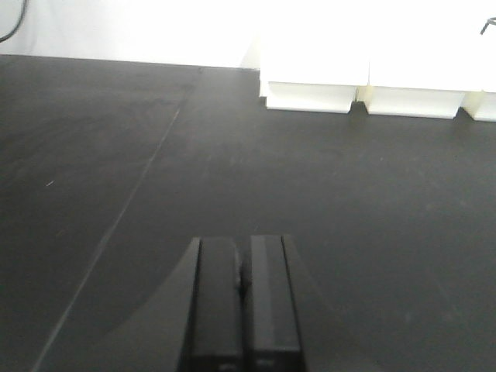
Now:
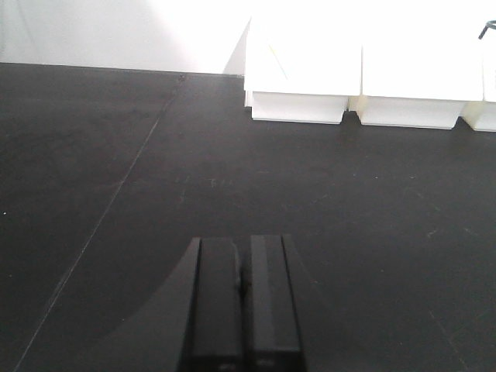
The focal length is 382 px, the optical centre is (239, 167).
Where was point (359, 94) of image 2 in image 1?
[367, 84]
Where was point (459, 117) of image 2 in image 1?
[460, 107]
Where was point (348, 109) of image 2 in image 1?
[356, 99]
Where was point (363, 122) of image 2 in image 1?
[370, 112]
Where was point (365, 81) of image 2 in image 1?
[372, 73]
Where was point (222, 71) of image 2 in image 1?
[239, 65]
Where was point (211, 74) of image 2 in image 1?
[228, 67]
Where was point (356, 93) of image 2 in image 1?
[364, 83]
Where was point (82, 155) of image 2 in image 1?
[114, 136]
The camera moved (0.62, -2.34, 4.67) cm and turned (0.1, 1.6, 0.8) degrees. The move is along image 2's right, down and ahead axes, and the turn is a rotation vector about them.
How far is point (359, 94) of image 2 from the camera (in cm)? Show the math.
In image 1: (367, 84)
Lens distortion: small
Corrected for the turn = (367, 84) rotated by (-0.1, -1.6, -0.8) degrees = (354, 84)
Disparity in y = 84 − 94 = -10 px
Pixels from centre = 84 − 167 = -83 px
Depth = (focal length × move down − pixels from centre × move ahead) ÷ disparity = (382 × (-2.34) − (-83) × 4.67) ÷ (-10) = (-893.88 − (-387.61)) ÷ (-10) = -506.27 ÷ (-10) = 50.6 cm
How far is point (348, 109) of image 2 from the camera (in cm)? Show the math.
In image 1: (356, 99)
Lens distortion: small
Corrected for the turn = (356, 99) rotated by (-0.1, -1.6, -0.8) degrees = (343, 99)
Disparity in y = 99 − 109 = -10 px
Pixels from centre = 99 − 167 = -68 px
Depth = (focal length × move down − pixels from centre × move ahead) ÷ disparity = (382 × (-2.34) − (-68) × 4.67) ÷ (-10) = (-893.88 − (-317.56)) ÷ (-10) = -576.32 ÷ (-10) = 57.6 cm
